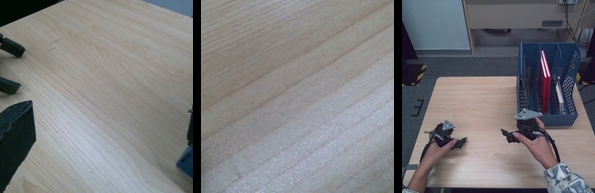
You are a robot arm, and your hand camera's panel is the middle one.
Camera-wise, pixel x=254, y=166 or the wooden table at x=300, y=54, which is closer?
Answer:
Pixel x=254, y=166.
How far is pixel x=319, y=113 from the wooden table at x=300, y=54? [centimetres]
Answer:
Roughly 2.8 centimetres.
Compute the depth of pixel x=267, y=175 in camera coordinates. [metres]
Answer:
Roughly 0.095 metres.
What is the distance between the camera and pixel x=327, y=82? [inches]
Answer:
Roughly 4.5 inches.
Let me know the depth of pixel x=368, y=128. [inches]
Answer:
Roughly 4.1 inches.
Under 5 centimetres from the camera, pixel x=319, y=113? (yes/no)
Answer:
No.
